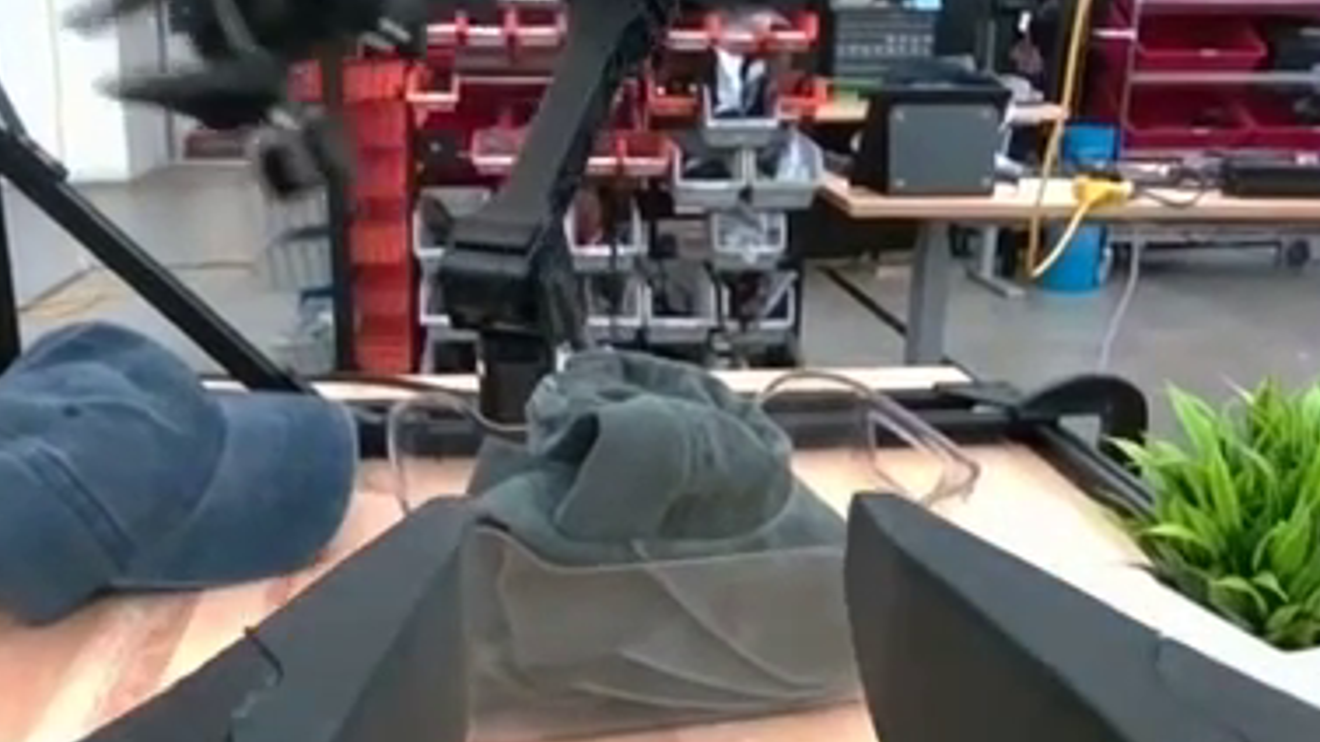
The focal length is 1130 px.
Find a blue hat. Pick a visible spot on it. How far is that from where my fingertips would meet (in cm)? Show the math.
Where the fingertips would meet: pixel (654, 536), depth ~ 10.9 cm
Blue hat: pixel (120, 512), depth ~ 58.1 cm
Forward = object depth - fingertip depth = 58.1 - 10.9 = 47.2 cm
Right of the fingertips ~ -22.9 cm
Down from the fingertips ~ 6.9 cm
Straight-line distance = sqrt(forward**2 + right**2 + down**2) = sqrt(47.2**2 + (-22.9)**2 + 6.9**2) = 52.9 cm
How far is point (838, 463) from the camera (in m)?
0.783
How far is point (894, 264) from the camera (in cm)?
435.3
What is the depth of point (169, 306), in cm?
76.1
